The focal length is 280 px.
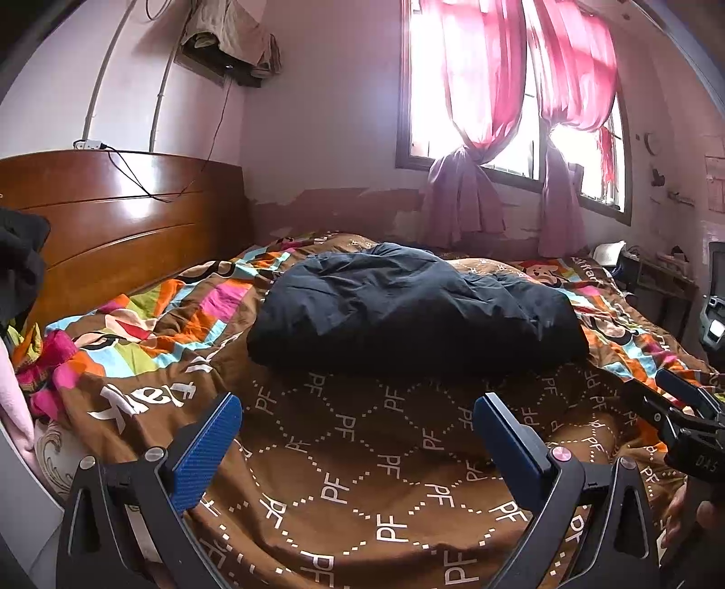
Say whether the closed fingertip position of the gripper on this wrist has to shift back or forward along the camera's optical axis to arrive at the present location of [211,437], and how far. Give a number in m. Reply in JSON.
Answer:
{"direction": "back", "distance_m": 0.047}

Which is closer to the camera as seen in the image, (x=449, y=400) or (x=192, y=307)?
(x=449, y=400)

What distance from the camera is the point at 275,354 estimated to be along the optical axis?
12.85 inches

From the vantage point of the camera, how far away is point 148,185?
68.6 centimetres

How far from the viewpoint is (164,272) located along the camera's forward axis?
82.5cm

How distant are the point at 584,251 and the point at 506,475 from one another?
6.155 feet

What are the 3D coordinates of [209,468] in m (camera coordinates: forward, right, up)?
(0.079, -0.053, -0.055)

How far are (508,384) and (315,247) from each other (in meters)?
0.920

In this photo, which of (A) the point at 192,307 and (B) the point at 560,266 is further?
(B) the point at 560,266

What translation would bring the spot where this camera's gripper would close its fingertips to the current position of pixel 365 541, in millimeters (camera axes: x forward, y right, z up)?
(38, 6, -145)

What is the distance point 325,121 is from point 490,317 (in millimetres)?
1480

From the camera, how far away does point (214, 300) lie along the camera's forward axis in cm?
62.9

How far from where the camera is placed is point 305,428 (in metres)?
0.317

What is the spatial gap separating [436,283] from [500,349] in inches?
5.09

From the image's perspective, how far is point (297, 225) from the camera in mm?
1513

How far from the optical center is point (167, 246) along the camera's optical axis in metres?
0.827

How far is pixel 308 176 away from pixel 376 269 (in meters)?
1.254

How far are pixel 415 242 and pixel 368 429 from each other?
1286mm

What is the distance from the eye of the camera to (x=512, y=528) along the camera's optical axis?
0.499 ft

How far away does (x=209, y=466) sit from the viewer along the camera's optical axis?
0.258 ft

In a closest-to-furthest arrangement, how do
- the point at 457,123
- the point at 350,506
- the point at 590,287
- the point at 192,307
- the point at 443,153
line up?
the point at 350,506, the point at 192,307, the point at 590,287, the point at 457,123, the point at 443,153

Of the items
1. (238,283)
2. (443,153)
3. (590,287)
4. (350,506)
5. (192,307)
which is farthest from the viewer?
(443,153)

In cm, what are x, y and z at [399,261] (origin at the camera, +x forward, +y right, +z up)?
(43.6, 6.6, 8.5)

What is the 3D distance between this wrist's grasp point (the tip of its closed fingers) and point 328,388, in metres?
0.243

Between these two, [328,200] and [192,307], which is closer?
[192,307]

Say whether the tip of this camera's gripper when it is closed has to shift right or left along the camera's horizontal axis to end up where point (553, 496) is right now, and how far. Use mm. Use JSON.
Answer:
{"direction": "right", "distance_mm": 51}

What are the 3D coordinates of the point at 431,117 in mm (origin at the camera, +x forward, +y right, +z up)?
(1227, 408, 1101)
